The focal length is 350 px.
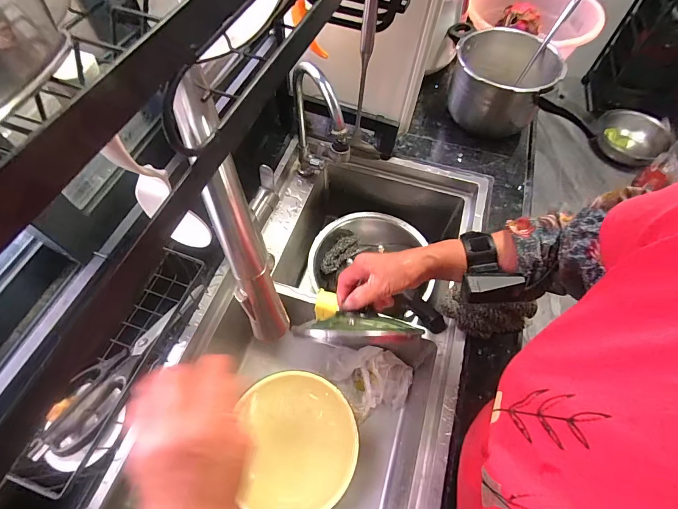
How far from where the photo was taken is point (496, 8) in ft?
2.876

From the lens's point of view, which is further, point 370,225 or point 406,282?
point 370,225

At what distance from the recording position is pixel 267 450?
631mm

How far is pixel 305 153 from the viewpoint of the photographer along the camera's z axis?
0.729 metres

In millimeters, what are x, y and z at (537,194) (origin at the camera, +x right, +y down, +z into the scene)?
(883, -267, 1570)

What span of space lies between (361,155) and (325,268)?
265mm

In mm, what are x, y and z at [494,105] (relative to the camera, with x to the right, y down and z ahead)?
(306, -292, 695)

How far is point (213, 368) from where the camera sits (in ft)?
0.966

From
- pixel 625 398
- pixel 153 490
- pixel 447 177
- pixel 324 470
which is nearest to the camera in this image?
pixel 625 398

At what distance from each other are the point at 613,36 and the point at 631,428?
2.212 meters

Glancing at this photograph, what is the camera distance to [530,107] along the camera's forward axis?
69.0cm

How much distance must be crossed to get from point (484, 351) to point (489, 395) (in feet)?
0.217

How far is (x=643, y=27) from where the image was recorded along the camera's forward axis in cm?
140.4

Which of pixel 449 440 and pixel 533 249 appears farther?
pixel 449 440

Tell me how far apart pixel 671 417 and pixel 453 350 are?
1.307ft

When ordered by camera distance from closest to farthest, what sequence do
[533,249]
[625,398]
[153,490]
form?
[625,398] → [153,490] → [533,249]

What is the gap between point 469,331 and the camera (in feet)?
1.809

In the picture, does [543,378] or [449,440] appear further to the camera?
[449,440]

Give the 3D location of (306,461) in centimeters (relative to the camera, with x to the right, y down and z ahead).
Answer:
(-5.7, 37.1, 63.3)

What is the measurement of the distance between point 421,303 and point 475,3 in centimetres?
74.3

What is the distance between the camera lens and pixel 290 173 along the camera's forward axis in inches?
30.42

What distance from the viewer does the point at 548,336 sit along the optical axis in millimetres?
306

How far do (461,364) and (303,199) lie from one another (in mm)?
434
